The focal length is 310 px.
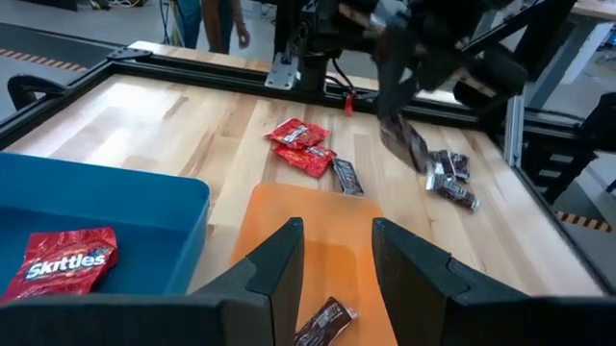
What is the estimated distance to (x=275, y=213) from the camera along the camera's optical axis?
32.6cm

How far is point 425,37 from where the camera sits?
271 mm

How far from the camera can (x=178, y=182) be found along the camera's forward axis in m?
0.293

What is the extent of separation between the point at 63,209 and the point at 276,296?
13.97 inches

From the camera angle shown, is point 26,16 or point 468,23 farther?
point 26,16

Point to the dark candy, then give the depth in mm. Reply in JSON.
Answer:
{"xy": [324, 320], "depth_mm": 255}

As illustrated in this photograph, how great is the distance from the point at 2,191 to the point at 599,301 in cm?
43.2

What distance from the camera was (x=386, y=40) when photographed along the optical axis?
0.278 meters

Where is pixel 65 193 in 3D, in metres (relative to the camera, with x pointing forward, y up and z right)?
(0.305, -0.017, -0.242)

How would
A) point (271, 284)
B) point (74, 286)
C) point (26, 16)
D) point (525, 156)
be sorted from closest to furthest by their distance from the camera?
1. point (271, 284)
2. point (74, 286)
3. point (525, 156)
4. point (26, 16)

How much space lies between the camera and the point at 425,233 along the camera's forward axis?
0.379 meters

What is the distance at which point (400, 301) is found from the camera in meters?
0.081

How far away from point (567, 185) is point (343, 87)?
52.8 cm

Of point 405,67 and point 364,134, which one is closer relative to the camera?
point 405,67

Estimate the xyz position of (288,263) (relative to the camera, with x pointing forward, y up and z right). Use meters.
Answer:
(0.071, -0.020, -0.005)

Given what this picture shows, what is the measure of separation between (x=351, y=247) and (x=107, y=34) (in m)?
3.616

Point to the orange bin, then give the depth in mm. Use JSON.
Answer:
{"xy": [332, 240], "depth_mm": 343}

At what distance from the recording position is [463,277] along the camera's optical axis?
0.211ft

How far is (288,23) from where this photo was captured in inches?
23.82
